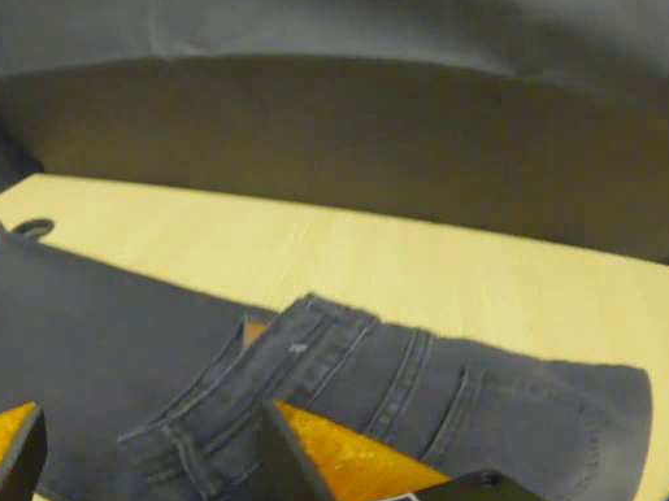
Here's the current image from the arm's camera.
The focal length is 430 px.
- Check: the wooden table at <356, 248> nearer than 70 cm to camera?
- yes
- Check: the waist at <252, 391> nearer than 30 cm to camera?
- yes
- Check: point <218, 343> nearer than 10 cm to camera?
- no
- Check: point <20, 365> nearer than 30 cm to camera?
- yes
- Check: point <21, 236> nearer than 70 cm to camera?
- yes
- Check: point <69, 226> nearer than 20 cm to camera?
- no
